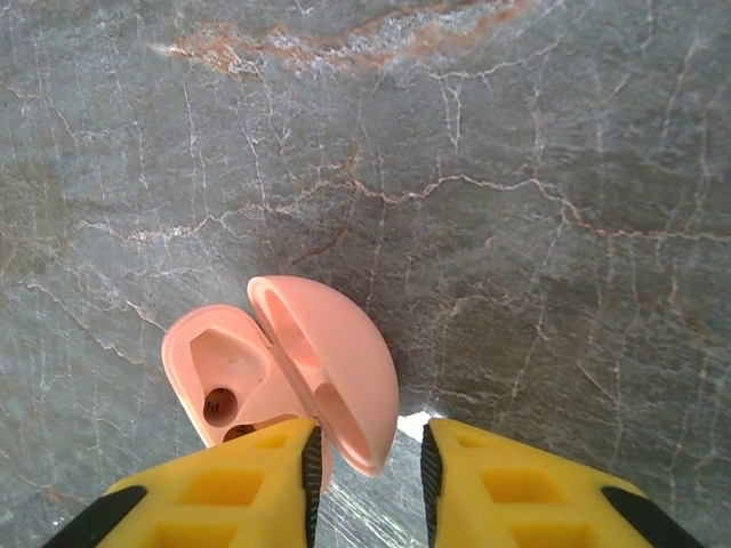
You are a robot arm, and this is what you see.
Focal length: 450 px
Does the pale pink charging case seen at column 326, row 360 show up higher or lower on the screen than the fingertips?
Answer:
In the picture, the pale pink charging case seen at column 326, row 360 appears higher than the fingertips.
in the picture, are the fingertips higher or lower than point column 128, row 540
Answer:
The fingertips are higher in the picture.
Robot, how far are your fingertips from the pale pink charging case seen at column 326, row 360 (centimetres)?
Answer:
Something like 2.3 centimetres.
